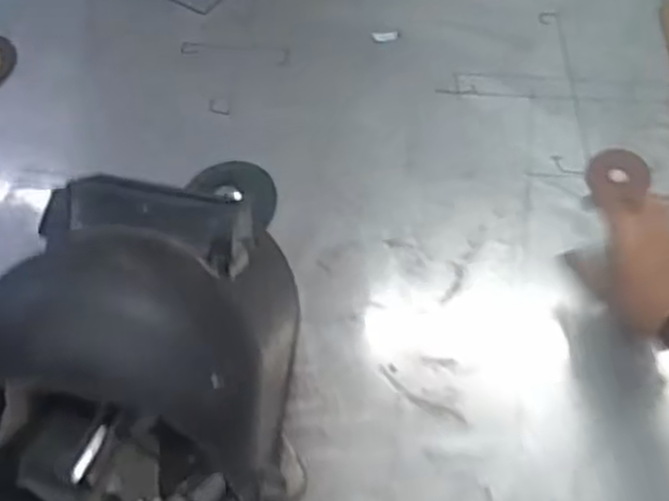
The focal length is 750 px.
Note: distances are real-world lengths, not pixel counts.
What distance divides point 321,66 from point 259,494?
485 mm

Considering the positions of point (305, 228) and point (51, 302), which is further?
point (305, 228)

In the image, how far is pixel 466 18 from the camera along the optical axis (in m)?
0.83

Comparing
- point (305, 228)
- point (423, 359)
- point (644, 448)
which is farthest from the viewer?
point (305, 228)

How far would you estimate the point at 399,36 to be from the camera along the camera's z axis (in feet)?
2.73

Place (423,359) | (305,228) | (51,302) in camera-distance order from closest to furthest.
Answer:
1. (51,302)
2. (423,359)
3. (305,228)

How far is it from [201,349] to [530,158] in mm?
406

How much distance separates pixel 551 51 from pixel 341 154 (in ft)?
0.87

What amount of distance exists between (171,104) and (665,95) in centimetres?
53.4

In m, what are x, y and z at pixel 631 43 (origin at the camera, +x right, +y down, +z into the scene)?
(0.332, -0.230, 0.785)

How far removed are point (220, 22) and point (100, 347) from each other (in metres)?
0.53

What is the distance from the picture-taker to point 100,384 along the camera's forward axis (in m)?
0.46

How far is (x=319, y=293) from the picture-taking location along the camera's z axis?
702mm

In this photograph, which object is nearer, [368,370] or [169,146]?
[368,370]

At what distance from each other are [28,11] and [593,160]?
688 millimetres

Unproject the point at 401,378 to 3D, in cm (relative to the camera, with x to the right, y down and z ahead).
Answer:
(5.9, 10.8, 65.4)

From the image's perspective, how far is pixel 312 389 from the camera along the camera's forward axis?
2.179 ft

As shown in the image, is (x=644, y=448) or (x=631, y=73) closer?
(x=644, y=448)

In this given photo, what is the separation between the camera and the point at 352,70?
0.82 meters

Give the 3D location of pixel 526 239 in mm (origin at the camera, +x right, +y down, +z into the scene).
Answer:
(182, -11, 697)

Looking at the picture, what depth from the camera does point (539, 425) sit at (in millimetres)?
615

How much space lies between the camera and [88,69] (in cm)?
87.0

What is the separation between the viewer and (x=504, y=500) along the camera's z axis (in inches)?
23.39
